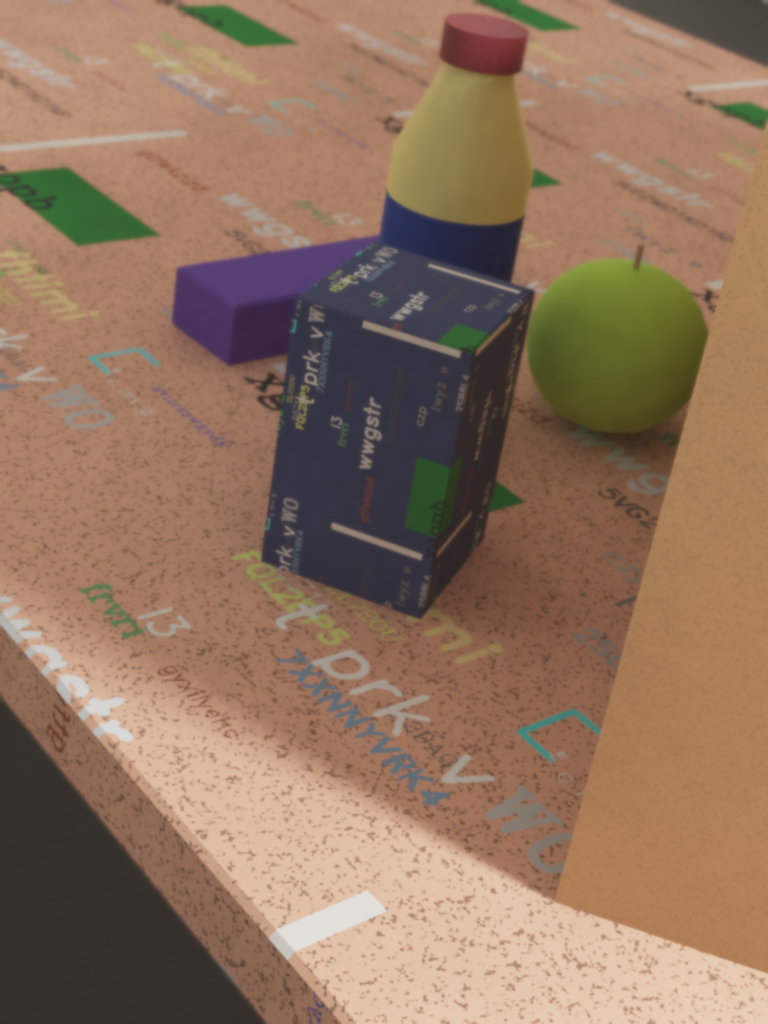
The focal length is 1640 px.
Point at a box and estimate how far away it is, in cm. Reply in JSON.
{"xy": [393, 424], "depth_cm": 50.6}
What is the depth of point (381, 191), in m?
0.879
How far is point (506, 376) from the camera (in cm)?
53.5
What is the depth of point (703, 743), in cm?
39.4
